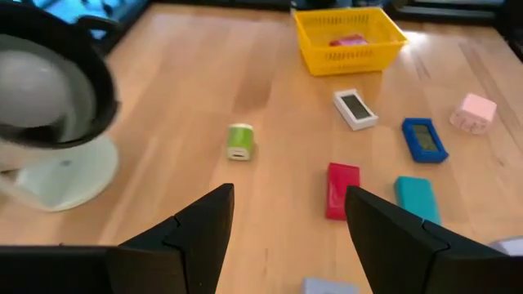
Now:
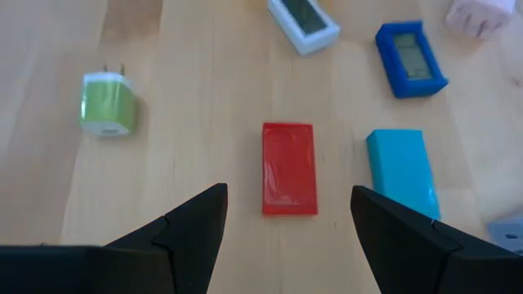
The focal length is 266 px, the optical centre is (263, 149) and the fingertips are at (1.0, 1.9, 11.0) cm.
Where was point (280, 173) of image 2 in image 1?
[339, 190]
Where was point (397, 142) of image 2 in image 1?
[414, 184]
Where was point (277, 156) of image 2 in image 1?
[336, 181]
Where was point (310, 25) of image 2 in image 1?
[359, 114]
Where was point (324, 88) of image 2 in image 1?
[367, 150]
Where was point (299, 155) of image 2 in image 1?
[351, 182]
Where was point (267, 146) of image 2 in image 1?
[331, 175]
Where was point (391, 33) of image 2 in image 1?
[411, 123]
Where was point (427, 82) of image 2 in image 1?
[435, 153]
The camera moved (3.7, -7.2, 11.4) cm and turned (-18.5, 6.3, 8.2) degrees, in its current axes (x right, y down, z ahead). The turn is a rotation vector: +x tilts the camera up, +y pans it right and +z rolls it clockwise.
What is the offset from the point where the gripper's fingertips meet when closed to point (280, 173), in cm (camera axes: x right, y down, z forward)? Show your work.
Match in image 1: (339, 190)
Lens distortion: small
Without the rotation = (339, 190) rotated by (18.5, -6.3, -8.2) degrees = (307, 95)
Parallax in y = 95 - 173 = -78 px
Pixels from centre = 95 - 149 = -54 px
Depth = (focal length · move down - pixels from centre · move ahead) / parallax = (266 · (-7.2) - (-54) · 11.4) / (-78) = (-1915.2 - (-615.6)) / (-78) = -1299.6 / (-78) = 16.7 cm
Right of the camera = (x - centre x) · depth / focal length = (280 - 263) · 16.7 / 266 = 1.1 cm
Down from the camera = (y - centre y) · depth / focal length = (173 - 149) · 16.7 / 266 = 1.5 cm
From the fingertips = (right, down, depth) - fingertips = (1.1, 1.5, 16.7) - (1.0, 1.9, 11.0) = (0.1, -0.4, 5.7) cm
Between the fingers? no
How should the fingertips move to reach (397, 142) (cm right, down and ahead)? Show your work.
Match in image 1: (414, 184)
Lens distortion: small
Without the rotation = (414, 184) rotated by (18.5, -6.3, -8.2) degrees = (377, 79)
Parallax in y = 79 - 142 = -63 px
Pixels from centre = 79 - 149 = -70 px
Depth = (focal length · move down - pixels from centre · move ahead) / parallax = (266 · (-7.2) - (-70) · 11.4) / (-63) = (-1915.2 - (-798)) / (-63) = -1117.2 / (-63) = 17.7 cm
Right of the camera = (x - centre x) · depth / focal length = (397 - 263) · 17.7 / 266 = 8.9 cm
Down from the camera = (y - centre y) · depth / focal length = (142 - 149) · 17.7 / 266 = -0.5 cm
From the fingertips = (right, down, depth) - fingertips = (8.9, -0.5, 17.7) - (1.0, 1.9, 11.0) = (7.9, -2.4, 6.7) cm
Between the fingers? no
